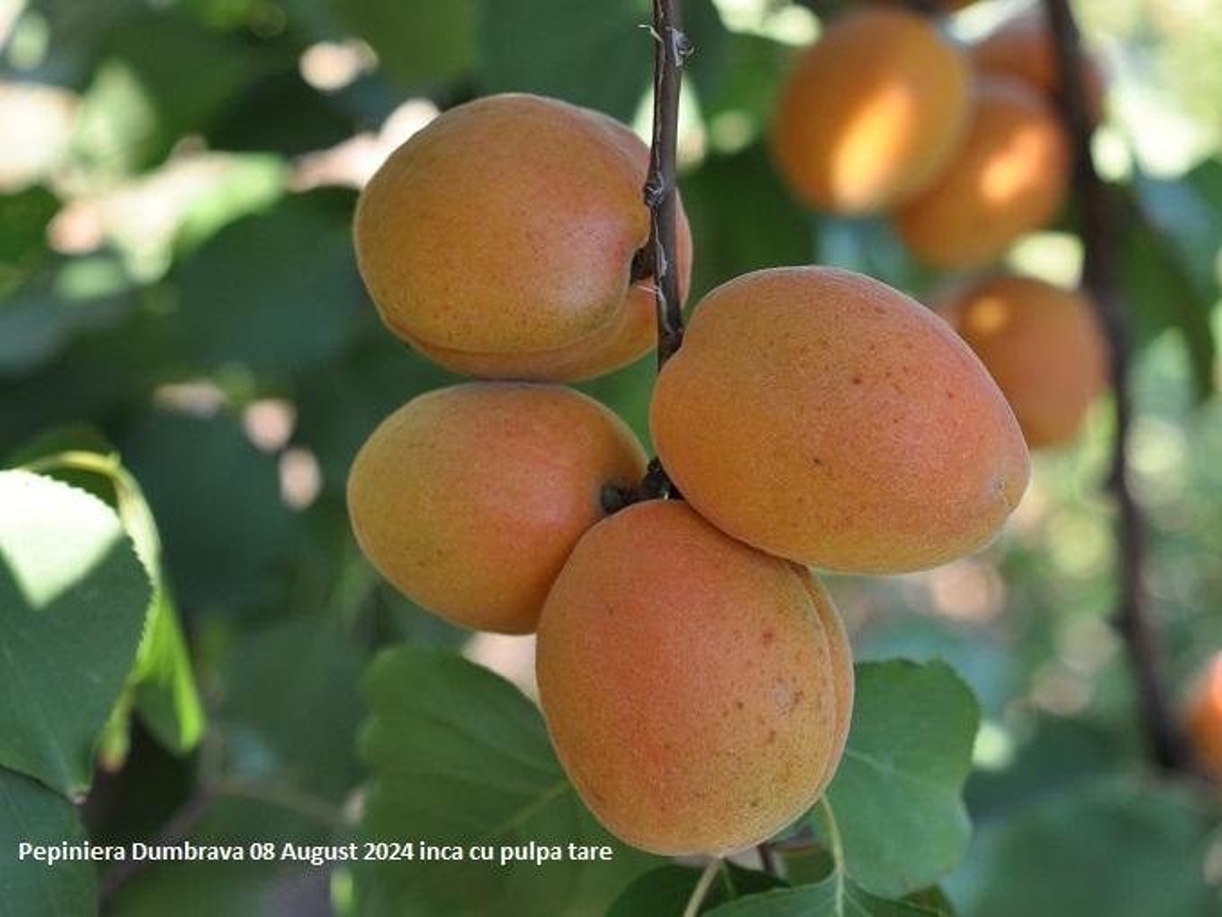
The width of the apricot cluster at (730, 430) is 10.9 cm.
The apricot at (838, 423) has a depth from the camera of 32.3 cm.
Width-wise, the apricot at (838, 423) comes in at 4.2 cm.
